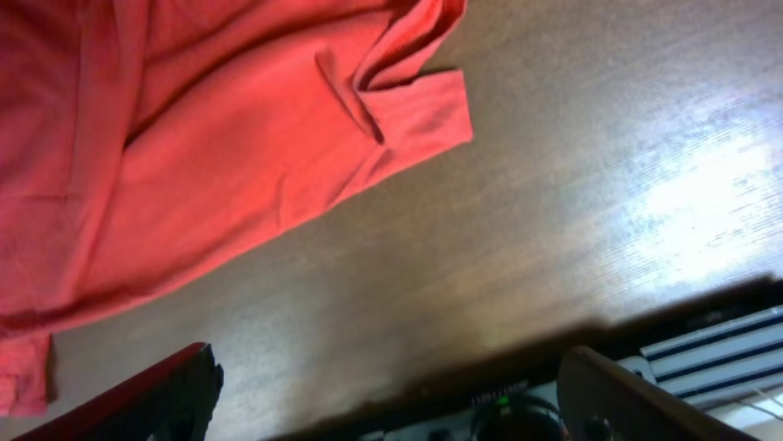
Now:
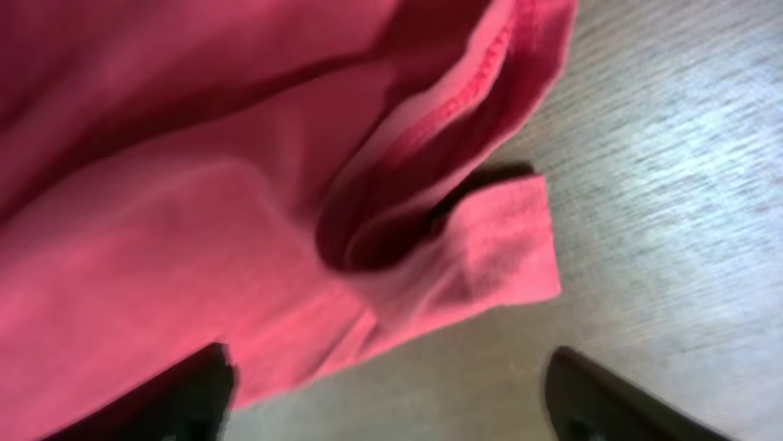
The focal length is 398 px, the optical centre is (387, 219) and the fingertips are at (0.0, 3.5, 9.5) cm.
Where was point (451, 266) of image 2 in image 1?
[417, 112]
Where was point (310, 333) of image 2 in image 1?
[338, 170]
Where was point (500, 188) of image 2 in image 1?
[440, 75]
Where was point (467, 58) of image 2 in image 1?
out of view
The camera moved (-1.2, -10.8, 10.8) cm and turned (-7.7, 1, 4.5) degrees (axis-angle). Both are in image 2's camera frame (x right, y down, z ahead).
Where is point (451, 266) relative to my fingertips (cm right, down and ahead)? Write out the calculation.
Match in image 1: (417, 112)
Lens distortion: small
With the camera's turn undone = (417, 112) rotated by (7.7, -1, -4.5) degrees = (400, 50)
Parallax in y = 50 - 266 = -216 px
Pixels from centre = 50 - 219 = -169 px
Depth = (focal length × move down - pixels from centre × move ahead) / parallax = (398 × (-10.8) - (-169) × 10.8) / (-216) = (-4298.4 - (-1825.2)) / (-216) = -2473.2 / (-216) = 11.4 cm
Right of the camera = (x - centre x) × depth / focal length = (451 - 387) × 11.4 / 398 = 1.8 cm
Down from the camera = (y - centre y) × depth / focal length = (266 - 219) × 11.4 / 398 = 1.3 cm
From the fingertips = (right, down, depth) - fingertips = (1.8, 1.3, 11.4) - (0.0, 3.5, 9.5) = (1.8, -2.2, 1.9) cm
Between the fingers? no
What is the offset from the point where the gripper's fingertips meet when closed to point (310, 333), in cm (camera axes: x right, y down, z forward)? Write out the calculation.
Match in image 1: (338, 170)
Lens distortion: small
With the camera's turn undone = (338, 170) rotated by (7.7, -1, -4.5) degrees = (324, 119)
Parallax in y = 119 - 333 = -214 px
Pixels from centre = 119 - 219 = -100 px
Depth = (focal length × move down - pixels from centre × move ahead) / parallax = (398 × (-10.8) - (-100) × 10.8) / (-214) = (-4298.4 - (-1080)) / (-214) = -3218.4 / (-214) = 15.0 cm
Right of the camera = (x - centre x) × depth / focal length = (310 - 387) × 15.0 / 398 = -2.9 cm
Down from the camera = (y - centre y) × depth / focal length = (333 - 219) × 15.0 / 398 = 4.3 cm
From the fingertips = (right, down, depth) - fingertips = (-2.9, 4.3, 15.0) - (0.0, 3.5, 9.5) = (-2.9, 0.8, 5.5) cm
Between the fingers? no
